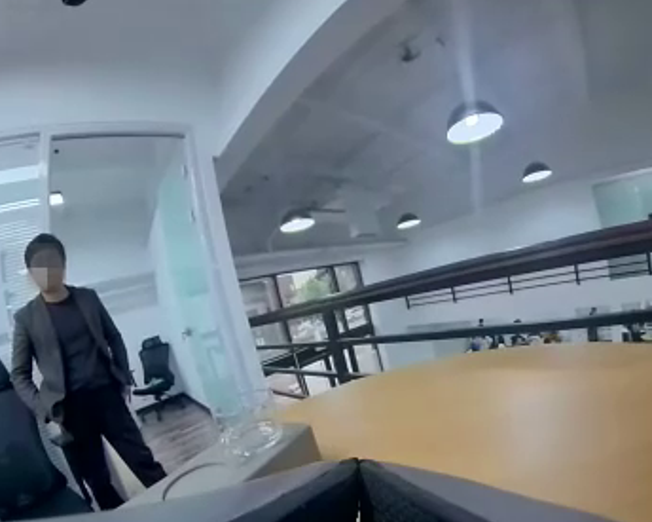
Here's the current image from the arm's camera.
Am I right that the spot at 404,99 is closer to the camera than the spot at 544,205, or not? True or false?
true
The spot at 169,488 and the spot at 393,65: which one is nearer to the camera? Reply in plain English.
Going with the spot at 169,488.
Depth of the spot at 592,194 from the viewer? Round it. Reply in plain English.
Its depth is about 3.9 meters.
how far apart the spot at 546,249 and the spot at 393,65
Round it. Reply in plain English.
~3.0 meters
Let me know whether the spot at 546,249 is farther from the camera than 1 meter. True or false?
false
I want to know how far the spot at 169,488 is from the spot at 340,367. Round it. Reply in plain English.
roughly 1.2 meters
